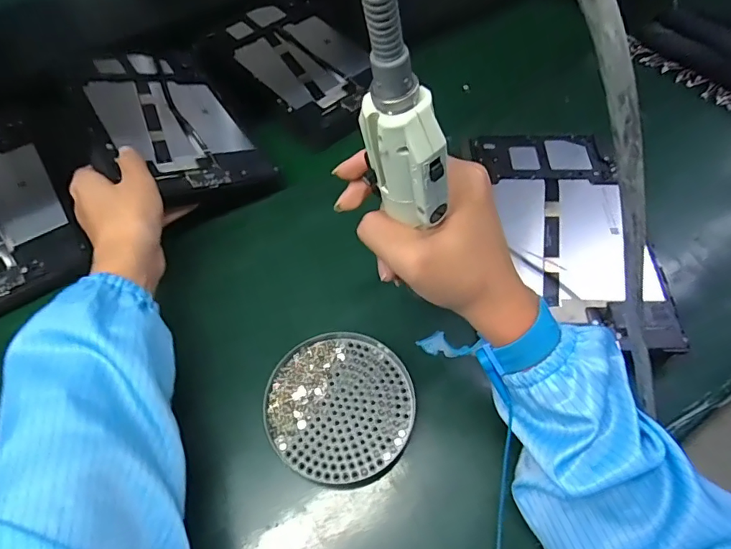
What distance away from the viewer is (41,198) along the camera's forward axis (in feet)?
1.65

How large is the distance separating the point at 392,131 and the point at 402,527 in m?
0.28

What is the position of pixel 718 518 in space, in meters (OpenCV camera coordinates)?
(0.191, 0.132, 0.266)

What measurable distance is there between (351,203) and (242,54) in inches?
15.37

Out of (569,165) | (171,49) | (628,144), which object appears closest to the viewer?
(628,144)

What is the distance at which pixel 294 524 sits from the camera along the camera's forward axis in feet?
1.16

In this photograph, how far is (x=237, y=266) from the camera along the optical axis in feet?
1.64

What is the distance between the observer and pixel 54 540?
231mm

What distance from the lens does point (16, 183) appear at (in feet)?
1.64

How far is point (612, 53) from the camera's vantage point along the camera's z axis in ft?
0.46

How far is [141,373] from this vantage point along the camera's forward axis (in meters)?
0.30

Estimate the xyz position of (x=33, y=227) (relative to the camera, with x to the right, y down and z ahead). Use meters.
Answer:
(-0.334, -0.047, 0.494)

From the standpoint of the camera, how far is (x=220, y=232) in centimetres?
49.5

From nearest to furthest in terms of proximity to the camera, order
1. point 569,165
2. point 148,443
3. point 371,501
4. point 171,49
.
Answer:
point 148,443
point 371,501
point 569,165
point 171,49

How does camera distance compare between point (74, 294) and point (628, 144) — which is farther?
point (74, 294)

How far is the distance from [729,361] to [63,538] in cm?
49.1

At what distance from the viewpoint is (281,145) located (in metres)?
0.52

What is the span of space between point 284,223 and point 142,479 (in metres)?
0.29

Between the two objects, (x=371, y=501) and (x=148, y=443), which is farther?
(x=371, y=501)

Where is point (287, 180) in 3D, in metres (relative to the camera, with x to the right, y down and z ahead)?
(-0.080, -0.097, 0.502)

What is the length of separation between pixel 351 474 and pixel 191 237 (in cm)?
27.6

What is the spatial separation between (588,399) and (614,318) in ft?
0.48

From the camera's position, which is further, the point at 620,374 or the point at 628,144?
the point at 620,374
